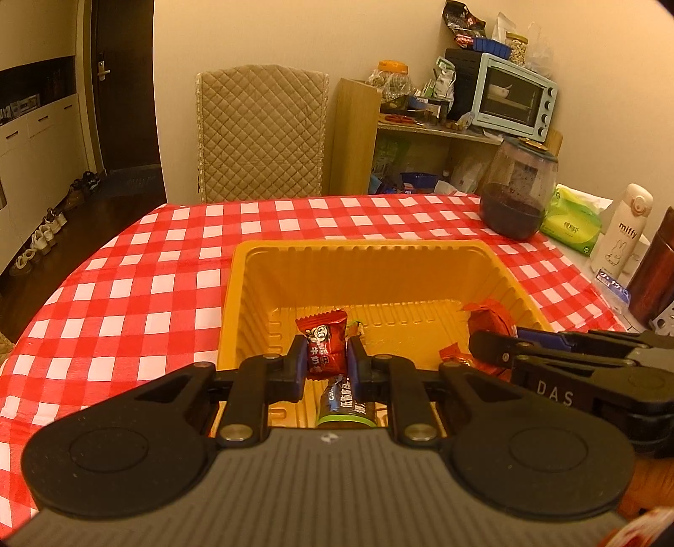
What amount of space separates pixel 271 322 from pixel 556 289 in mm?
403

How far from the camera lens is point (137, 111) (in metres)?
2.156

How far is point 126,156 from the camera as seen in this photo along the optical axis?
2388mm

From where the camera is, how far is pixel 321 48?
0.997m

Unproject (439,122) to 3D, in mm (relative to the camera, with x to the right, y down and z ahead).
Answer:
(400, -519, 1006)

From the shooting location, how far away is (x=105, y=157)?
2327 mm

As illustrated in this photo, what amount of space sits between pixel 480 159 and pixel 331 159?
632 mm

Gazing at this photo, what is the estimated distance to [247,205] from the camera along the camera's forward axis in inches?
18.84

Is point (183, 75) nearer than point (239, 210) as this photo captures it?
No

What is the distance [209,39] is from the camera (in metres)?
0.881

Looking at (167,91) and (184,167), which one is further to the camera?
(184,167)

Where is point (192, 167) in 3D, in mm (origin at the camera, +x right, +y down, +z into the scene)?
(-564, -408, 1170)

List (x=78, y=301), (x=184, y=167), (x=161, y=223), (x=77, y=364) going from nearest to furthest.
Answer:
(x=77, y=364), (x=78, y=301), (x=161, y=223), (x=184, y=167)

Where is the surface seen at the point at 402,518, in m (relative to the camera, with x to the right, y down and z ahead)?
(0.012, 0.040, 0.037)

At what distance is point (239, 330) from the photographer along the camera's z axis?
212 millimetres

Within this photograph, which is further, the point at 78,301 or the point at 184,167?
the point at 184,167

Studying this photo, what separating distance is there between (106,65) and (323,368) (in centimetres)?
315.2

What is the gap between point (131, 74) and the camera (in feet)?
6.356

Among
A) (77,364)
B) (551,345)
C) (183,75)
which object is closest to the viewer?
(551,345)

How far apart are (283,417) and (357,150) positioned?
3.093 feet

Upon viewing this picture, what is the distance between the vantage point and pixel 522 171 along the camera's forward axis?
412 millimetres

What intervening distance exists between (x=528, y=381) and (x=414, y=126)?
3.066ft

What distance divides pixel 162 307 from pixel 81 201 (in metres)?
2.516
